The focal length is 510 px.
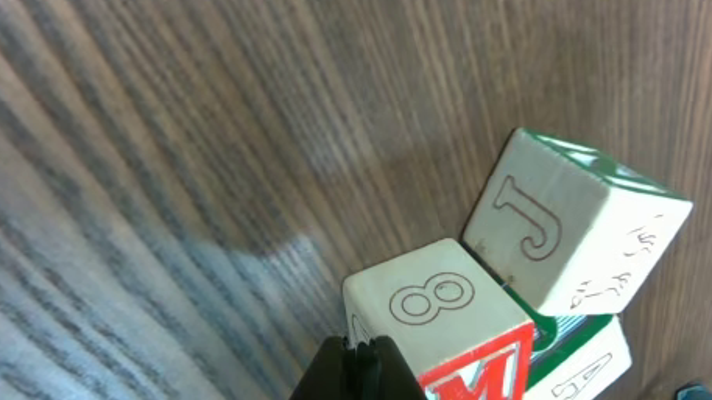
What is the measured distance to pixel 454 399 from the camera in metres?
0.099

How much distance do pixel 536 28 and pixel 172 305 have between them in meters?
0.091

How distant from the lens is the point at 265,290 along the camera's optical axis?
10.8 centimetres

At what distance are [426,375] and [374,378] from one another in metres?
0.020

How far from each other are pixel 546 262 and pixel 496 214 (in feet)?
0.055

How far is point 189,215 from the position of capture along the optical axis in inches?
3.57

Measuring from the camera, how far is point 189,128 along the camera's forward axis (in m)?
0.082

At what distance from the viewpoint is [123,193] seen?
0.084 metres

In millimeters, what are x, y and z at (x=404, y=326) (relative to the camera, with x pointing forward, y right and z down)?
(102, 10, 25)

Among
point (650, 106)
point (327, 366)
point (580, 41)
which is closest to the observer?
point (327, 366)

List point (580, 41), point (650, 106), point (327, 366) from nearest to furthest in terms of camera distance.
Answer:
point (327, 366), point (580, 41), point (650, 106)

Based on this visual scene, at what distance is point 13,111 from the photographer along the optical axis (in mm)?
71

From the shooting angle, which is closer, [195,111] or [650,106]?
[195,111]

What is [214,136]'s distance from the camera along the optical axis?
85 millimetres

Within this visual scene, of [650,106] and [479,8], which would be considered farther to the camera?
[650,106]

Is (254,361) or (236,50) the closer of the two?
(236,50)

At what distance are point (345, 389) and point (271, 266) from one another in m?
0.037

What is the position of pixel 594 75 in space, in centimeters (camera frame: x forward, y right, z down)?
(11.5, 5.5, -2.9)

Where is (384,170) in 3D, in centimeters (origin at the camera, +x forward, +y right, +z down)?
(10.4, 0.6, -0.6)

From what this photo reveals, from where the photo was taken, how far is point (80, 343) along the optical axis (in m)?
0.095

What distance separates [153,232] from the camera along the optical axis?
0.294ft

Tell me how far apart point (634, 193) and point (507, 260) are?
29 mm

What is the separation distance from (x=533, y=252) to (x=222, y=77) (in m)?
0.070
